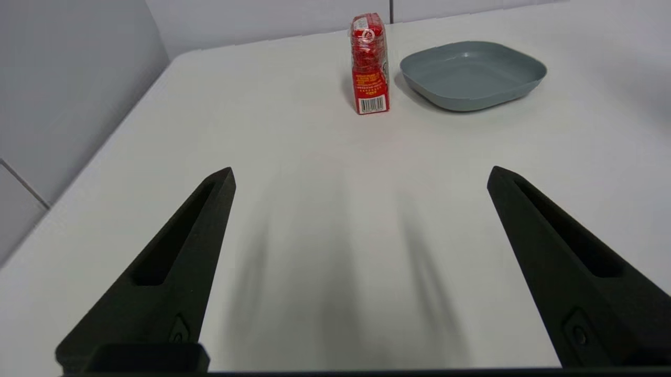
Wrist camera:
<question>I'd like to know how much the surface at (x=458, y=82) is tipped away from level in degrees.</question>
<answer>2</answer>
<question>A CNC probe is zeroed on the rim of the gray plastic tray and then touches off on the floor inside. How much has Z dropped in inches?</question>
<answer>0.7</answer>
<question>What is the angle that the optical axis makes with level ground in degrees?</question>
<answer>41</answer>
